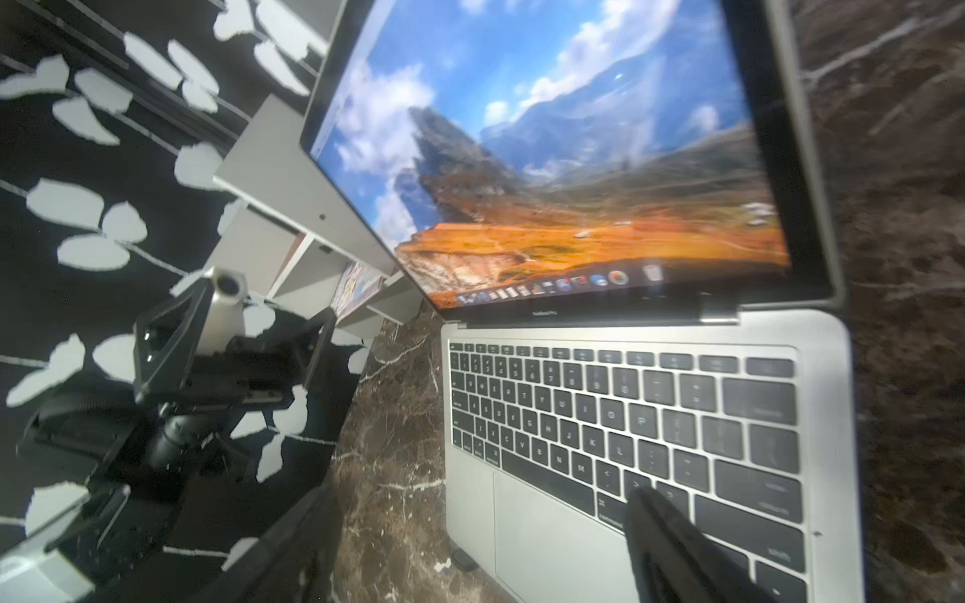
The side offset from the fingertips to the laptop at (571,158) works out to 4.1 centimetres to the right.
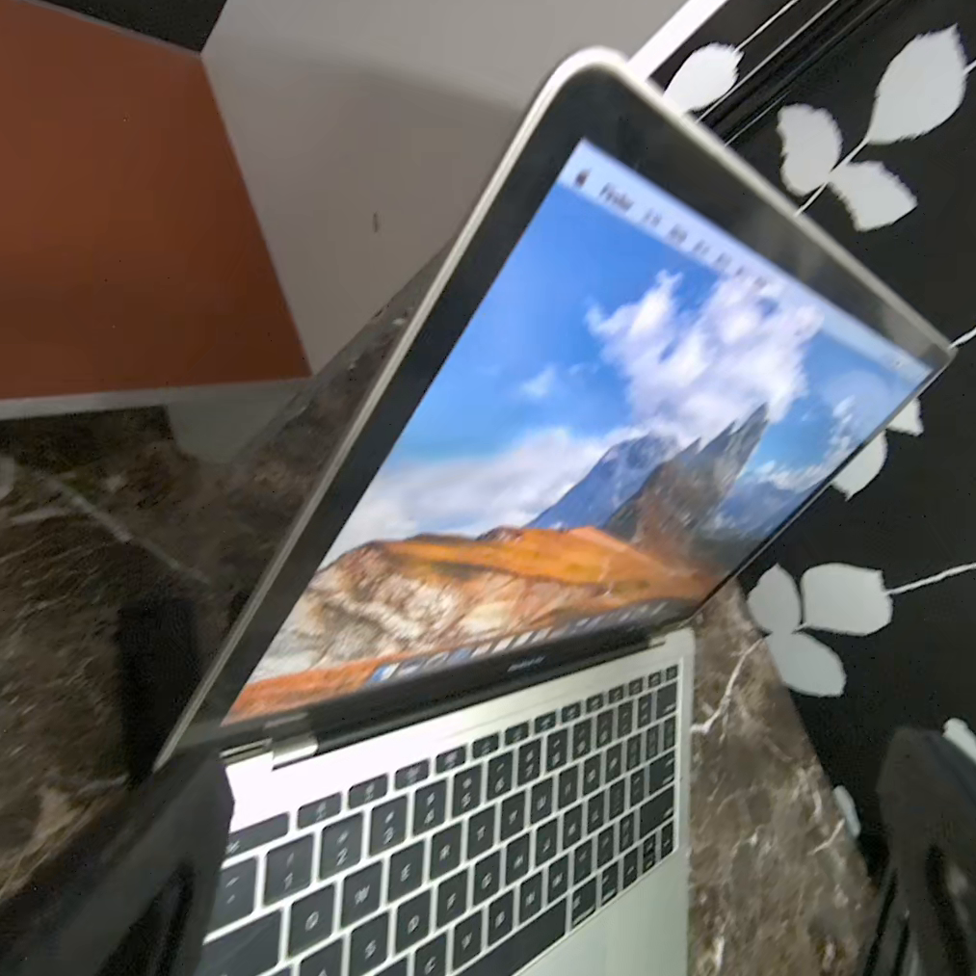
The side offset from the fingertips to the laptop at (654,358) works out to 3.0 centimetres to the right.
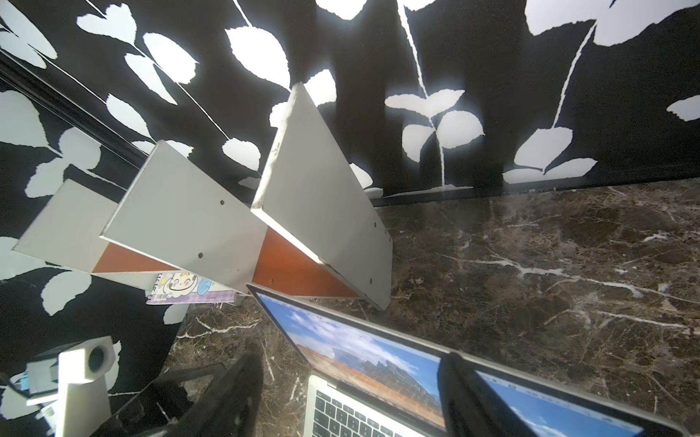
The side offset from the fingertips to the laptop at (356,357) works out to 0.8 centimetres to the right.
